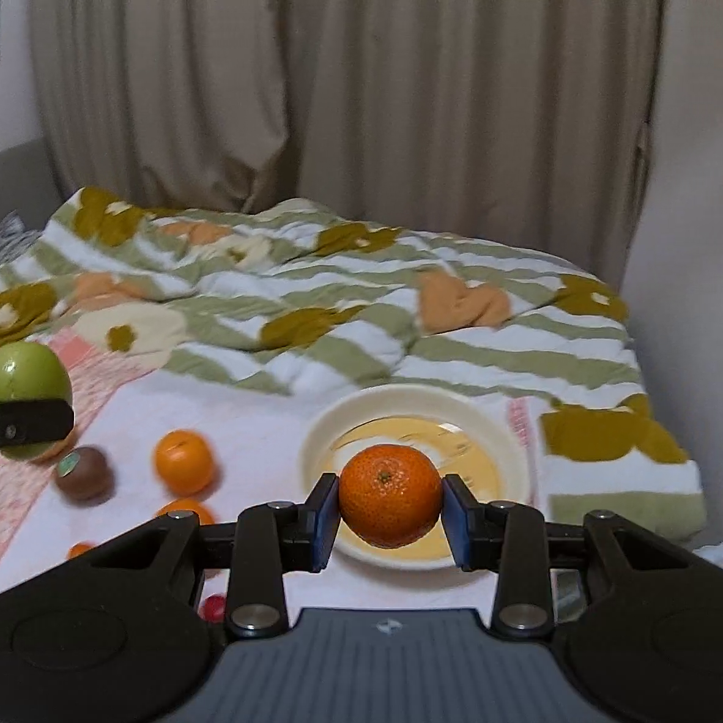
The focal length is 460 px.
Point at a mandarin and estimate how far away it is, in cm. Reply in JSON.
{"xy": [389, 494], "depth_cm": 12.9}
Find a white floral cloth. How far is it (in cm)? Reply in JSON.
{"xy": [258, 428], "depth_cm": 45.3}
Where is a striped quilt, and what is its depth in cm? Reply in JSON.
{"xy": [319, 293], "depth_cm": 101.7}
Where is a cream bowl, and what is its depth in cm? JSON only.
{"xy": [488, 433], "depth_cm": 43.3}
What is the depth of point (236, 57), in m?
1.08
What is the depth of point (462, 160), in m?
1.31
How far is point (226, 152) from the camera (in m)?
1.28
